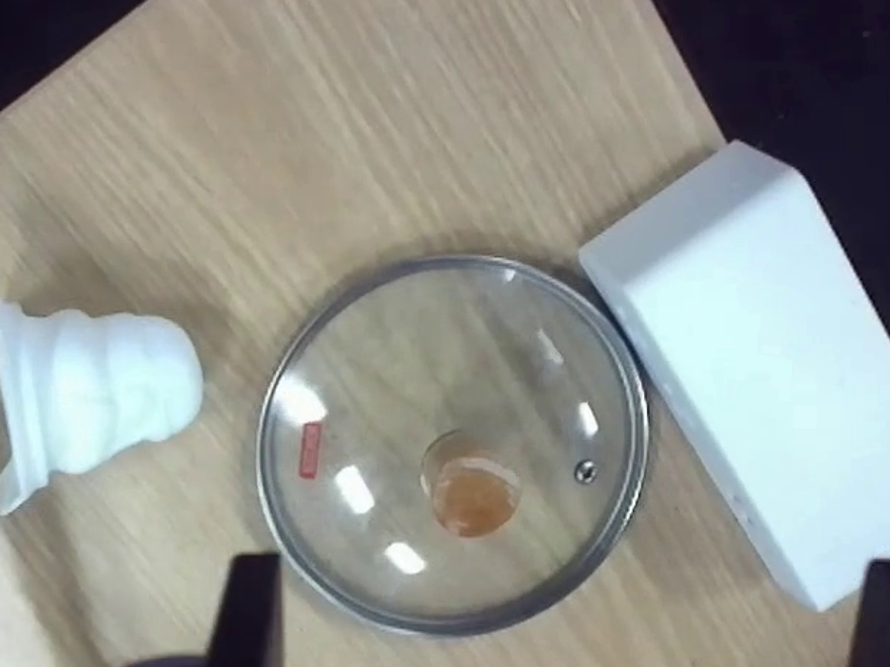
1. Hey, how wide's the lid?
17.4cm
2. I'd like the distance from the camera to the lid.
46.9cm
